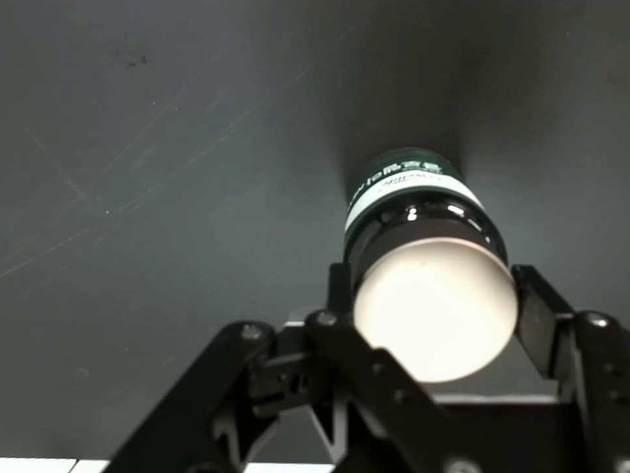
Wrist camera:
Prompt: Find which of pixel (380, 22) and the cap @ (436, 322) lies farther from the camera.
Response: pixel (380, 22)

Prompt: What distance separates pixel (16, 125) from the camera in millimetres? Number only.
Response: 268

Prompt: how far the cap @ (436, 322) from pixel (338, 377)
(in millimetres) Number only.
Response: 63

